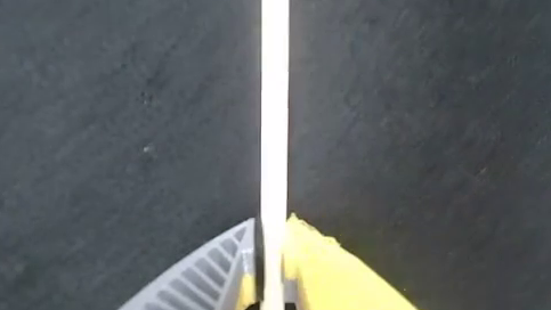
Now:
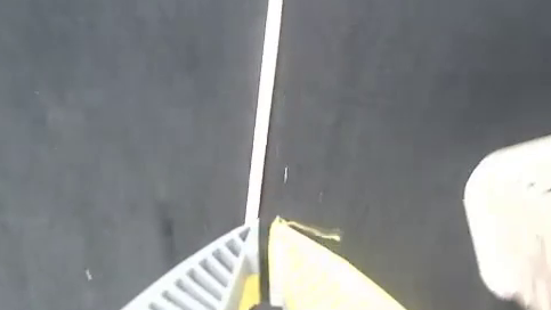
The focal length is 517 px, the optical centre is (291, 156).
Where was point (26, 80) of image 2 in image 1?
out of view
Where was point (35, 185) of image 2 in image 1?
out of view
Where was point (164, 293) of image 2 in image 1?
on the gripper
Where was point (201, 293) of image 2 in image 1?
on the gripper
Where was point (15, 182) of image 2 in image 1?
out of view
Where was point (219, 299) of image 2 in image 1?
on the gripper
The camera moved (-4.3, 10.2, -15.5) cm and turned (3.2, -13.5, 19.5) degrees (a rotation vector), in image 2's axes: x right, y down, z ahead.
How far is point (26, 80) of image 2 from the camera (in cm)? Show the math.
Match in image 1: out of view, so can't triangulate
Depth by eye ≈ 25.8 cm
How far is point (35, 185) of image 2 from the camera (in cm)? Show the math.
Match in image 1: out of view, so can't triangulate
Depth by eye ≈ 26.3 cm
